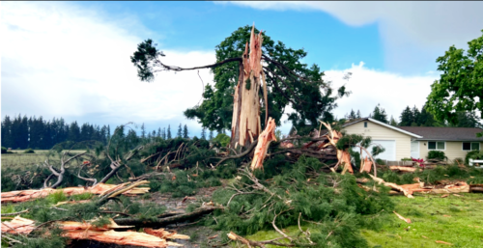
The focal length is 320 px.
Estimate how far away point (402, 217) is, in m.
5.471
